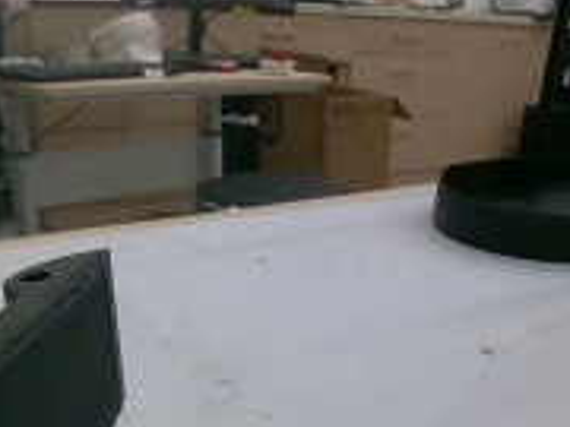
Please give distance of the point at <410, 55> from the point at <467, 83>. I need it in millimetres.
That's roughly 324 mm.
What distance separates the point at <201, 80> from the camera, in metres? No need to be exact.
Maybe 1.68 m.
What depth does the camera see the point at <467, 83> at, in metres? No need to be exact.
It's roughly 2.79 m from the lens.
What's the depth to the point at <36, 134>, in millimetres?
The point at <36, 134> sits about 1805 mm away.
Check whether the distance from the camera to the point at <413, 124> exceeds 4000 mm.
Nope
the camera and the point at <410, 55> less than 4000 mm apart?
Yep
